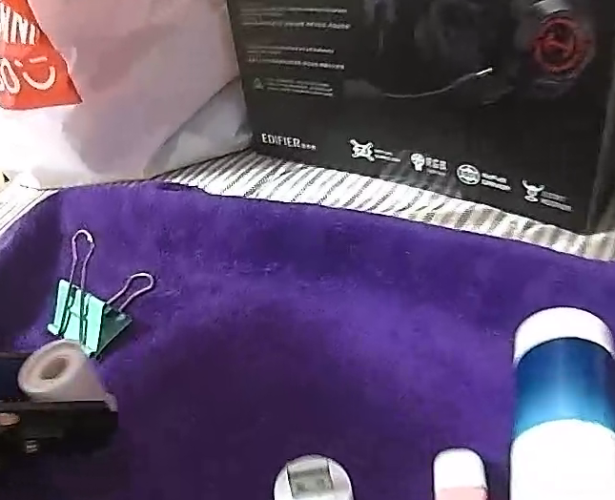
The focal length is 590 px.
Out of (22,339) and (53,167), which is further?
(53,167)

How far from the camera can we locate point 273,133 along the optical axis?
36.2 cm

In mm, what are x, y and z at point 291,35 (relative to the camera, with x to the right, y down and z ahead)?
(-13, -119, 309)

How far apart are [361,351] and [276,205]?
0.255 ft

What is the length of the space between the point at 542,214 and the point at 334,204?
0.367 ft

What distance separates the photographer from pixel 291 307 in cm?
25.6

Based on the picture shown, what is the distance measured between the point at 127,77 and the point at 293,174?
118mm

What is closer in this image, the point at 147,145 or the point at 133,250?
the point at 133,250

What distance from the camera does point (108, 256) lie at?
1.001 ft

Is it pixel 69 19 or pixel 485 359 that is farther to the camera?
pixel 69 19

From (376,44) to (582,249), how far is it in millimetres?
145

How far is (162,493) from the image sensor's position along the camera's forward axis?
0.194 metres

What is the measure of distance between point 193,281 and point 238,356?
0.059 metres

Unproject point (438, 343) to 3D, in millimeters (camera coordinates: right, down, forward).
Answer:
(51, 37, 224)

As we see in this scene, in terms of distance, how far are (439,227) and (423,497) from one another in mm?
107

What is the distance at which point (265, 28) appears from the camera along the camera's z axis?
314 millimetres

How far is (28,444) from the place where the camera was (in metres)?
0.175

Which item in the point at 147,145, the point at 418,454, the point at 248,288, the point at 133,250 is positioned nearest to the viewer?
the point at 418,454

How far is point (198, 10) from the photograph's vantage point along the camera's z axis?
0.325 metres

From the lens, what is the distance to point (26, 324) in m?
0.287

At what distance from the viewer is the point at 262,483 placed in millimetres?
190

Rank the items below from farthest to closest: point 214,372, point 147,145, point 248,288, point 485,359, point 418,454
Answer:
point 147,145, point 248,288, point 214,372, point 485,359, point 418,454

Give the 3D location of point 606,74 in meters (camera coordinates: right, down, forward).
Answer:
(0.122, -0.084, 0.224)
